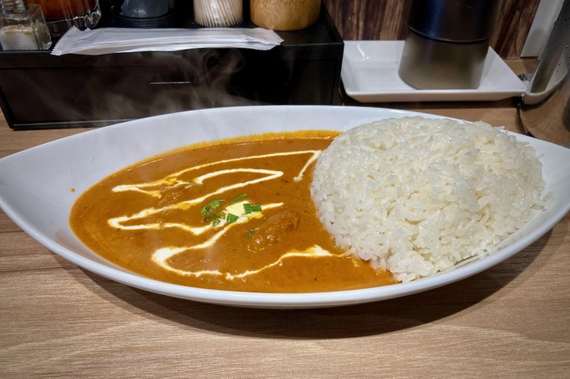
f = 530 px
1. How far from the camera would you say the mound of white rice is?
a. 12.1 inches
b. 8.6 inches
a
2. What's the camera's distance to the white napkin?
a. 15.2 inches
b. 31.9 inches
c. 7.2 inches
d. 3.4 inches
a
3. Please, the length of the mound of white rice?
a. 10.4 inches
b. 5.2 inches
b
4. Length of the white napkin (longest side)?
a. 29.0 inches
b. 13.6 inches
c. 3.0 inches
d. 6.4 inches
d
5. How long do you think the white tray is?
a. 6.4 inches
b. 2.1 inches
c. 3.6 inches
a
